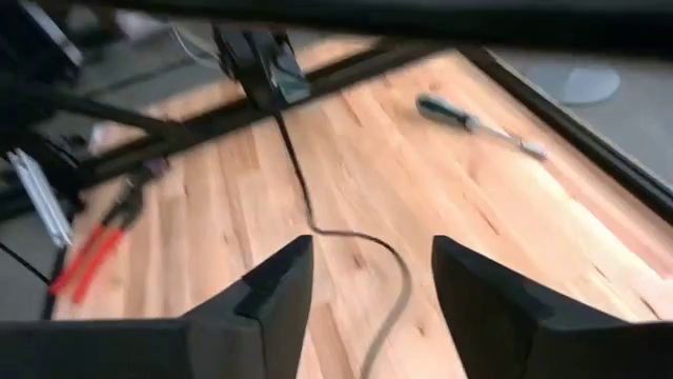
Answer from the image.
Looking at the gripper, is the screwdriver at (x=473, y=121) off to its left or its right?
Right!
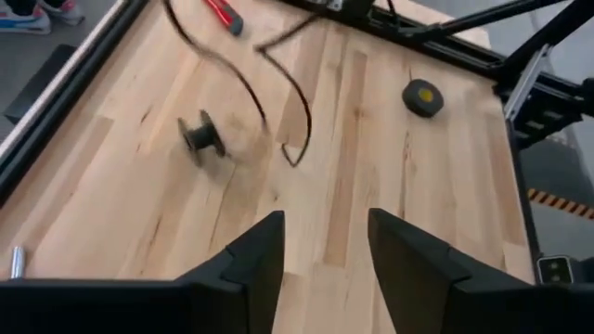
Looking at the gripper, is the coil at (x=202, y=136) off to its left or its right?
Left!
